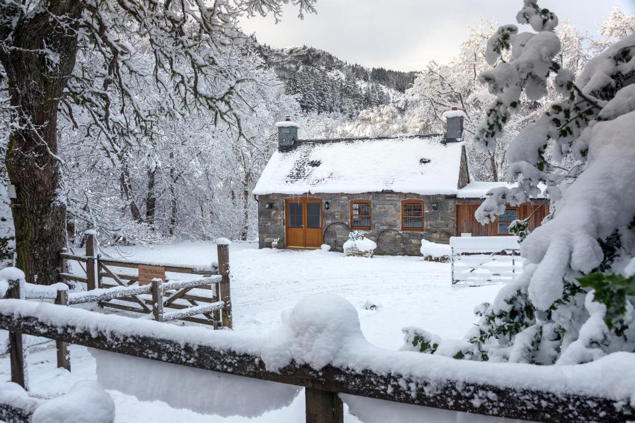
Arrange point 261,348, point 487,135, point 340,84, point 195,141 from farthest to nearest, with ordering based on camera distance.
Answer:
point 340,84, point 195,141, point 487,135, point 261,348

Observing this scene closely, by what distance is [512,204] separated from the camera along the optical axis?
2.44 meters

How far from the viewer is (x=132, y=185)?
66.6 feet

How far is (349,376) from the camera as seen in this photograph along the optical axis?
1.38 meters

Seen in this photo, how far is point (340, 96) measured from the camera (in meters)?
68.3

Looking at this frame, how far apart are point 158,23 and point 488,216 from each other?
23.5ft

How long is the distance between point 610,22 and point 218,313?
22.6 metres

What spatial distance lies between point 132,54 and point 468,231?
42.2 feet

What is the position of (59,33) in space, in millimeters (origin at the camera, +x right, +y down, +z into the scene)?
(-4180, -2883, 6590)

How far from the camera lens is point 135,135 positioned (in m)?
8.01

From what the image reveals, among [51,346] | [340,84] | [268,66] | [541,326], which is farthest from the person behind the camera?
[340,84]

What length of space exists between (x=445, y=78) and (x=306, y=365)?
27.2m

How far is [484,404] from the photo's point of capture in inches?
47.3

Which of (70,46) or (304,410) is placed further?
(70,46)

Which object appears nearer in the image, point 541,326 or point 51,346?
point 541,326

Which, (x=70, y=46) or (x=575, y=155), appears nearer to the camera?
(x=575, y=155)

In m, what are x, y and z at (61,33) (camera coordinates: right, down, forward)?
(-4.15, -2.88, 6.59)

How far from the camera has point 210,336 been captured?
166 cm

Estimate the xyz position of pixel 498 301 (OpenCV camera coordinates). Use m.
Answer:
(0.98, 0.49, 2.21)

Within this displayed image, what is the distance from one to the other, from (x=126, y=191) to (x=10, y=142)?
10962 millimetres

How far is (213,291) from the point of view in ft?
25.4

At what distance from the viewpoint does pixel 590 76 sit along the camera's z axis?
2.40 m

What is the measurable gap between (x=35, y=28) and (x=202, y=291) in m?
6.48
